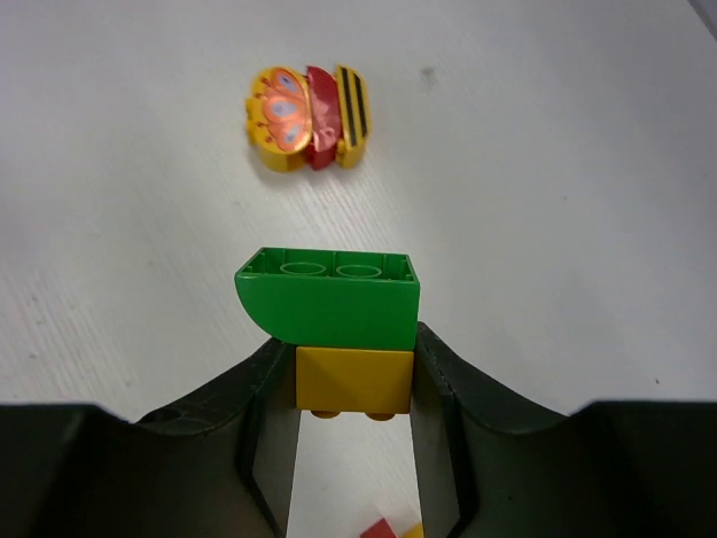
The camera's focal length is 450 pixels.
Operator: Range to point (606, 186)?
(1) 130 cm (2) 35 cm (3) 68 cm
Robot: (2) 35 cm
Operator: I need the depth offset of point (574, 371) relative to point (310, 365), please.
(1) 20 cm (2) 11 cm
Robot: (1) 20 cm
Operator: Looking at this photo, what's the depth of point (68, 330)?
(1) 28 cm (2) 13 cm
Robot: (1) 28 cm
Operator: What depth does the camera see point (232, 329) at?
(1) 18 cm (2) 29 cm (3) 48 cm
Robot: (2) 29 cm
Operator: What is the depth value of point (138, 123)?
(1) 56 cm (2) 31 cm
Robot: (2) 31 cm
